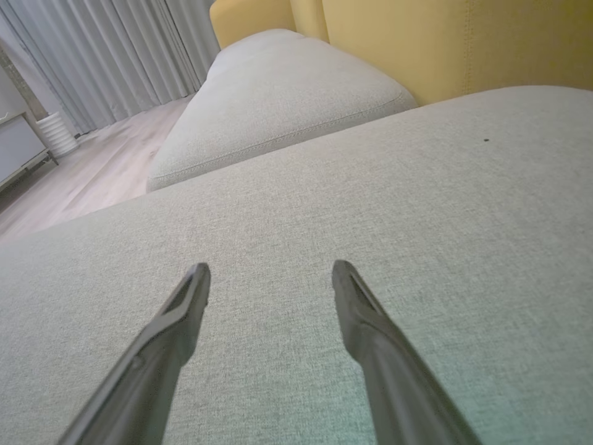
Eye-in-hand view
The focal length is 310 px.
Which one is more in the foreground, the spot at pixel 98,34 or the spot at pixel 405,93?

the spot at pixel 405,93

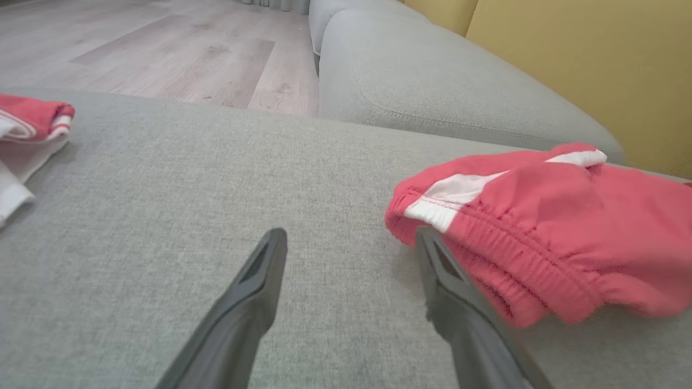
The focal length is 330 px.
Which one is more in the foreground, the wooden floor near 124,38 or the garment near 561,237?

the garment

